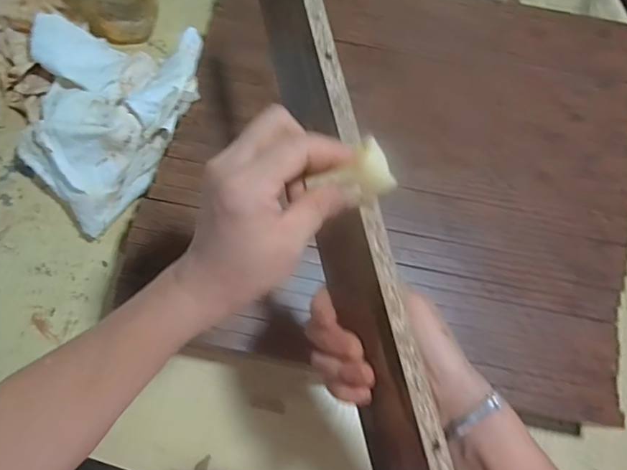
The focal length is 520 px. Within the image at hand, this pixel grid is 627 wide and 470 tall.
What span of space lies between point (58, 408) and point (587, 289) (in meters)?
0.474

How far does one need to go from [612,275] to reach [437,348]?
0.296m

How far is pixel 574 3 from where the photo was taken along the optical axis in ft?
2.461

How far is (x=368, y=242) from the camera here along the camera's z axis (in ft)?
1.073

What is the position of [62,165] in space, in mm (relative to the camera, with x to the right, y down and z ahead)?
(-259, -72, 499)

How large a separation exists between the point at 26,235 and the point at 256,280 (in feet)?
1.178

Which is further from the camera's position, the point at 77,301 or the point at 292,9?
the point at 77,301

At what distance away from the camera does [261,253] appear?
0.288 metres

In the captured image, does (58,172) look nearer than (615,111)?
Yes

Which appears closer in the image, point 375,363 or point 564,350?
point 375,363

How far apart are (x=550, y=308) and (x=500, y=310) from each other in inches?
1.77

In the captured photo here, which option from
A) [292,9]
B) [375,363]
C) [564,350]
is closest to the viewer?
[375,363]

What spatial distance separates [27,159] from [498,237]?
0.488 meters

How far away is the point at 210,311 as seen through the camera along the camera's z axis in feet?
0.987

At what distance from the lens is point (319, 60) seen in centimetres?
36.1

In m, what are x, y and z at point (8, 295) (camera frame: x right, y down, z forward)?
(-0.322, 0.063, 0.500)

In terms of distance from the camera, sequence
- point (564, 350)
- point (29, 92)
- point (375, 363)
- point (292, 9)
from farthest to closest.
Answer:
point (29, 92), point (564, 350), point (292, 9), point (375, 363)

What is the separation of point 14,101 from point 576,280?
0.619 m

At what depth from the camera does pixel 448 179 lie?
55.2 cm

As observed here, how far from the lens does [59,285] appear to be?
20.24 inches

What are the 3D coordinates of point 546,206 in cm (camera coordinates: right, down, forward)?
(22.6, -2.8, 55.7)

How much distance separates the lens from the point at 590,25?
62.3 centimetres

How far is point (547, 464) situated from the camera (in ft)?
1.051
